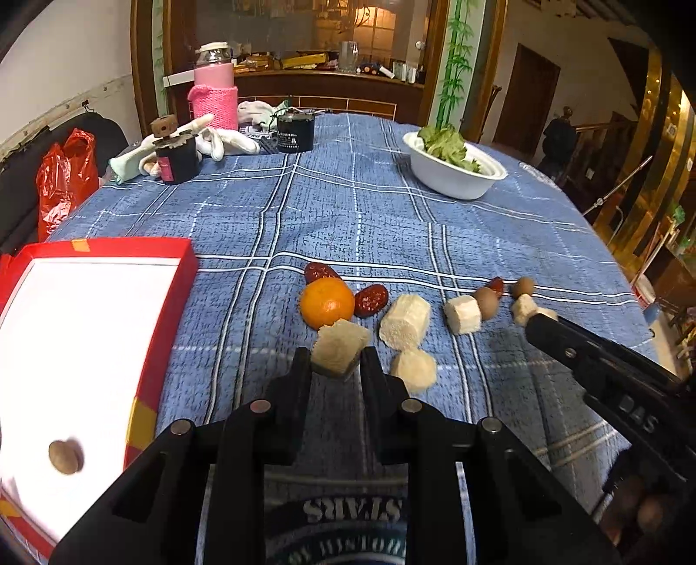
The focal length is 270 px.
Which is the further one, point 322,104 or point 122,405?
point 322,104

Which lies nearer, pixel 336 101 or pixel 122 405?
pixel 122 405

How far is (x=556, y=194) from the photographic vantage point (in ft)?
1.321

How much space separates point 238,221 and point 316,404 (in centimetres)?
17.6

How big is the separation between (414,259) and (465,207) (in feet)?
0.476

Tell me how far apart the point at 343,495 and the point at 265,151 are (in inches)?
14.93

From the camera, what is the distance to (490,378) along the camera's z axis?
152mm

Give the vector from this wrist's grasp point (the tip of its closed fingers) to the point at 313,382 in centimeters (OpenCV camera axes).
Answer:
(-1.2, 2.0, 1.4)

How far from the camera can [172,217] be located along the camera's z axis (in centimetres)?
22.7

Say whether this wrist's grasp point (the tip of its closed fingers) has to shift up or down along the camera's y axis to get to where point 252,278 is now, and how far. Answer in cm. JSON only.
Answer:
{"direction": "up", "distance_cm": 3.9}

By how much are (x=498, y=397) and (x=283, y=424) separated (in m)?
0.146

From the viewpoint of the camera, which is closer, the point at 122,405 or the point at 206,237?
the point at 122,405

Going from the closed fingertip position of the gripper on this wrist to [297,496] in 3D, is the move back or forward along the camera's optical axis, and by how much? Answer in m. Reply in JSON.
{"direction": "back", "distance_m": 0.029}

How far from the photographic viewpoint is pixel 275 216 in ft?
0.784

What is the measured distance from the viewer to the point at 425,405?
75 millimetres

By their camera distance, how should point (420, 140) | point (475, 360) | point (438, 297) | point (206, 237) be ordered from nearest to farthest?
1. point (475, 360)
2. point (438, 297)
3. point (206, 237)
4. point (420, 140)

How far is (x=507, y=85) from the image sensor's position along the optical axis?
9.152 ft

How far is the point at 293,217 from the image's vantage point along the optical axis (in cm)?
24.0

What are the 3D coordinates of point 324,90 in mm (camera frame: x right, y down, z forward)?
(-42, -790, 878)

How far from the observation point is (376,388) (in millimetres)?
87

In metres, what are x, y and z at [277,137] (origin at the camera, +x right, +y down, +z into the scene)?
(-0.087, -0.223, 0.354)

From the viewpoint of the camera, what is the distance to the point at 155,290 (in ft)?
0.560

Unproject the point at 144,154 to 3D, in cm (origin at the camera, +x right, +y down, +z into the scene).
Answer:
(-26.6, -18.3, 27.0)

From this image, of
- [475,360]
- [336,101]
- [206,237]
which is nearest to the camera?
[475,360]

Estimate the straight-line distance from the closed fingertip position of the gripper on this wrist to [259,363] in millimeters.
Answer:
49

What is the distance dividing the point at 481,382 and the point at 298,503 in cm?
13.3

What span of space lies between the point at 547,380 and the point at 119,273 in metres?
0.359
